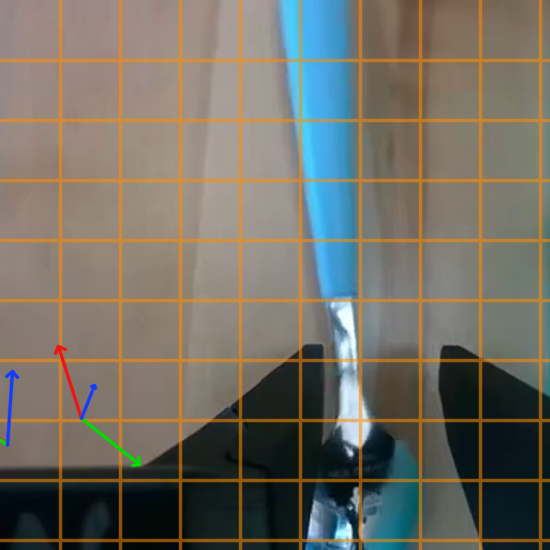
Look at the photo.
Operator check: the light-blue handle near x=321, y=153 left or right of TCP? Left
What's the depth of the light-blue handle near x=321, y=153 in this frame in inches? About 4.5 inches
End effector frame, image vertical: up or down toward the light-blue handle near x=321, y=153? Up
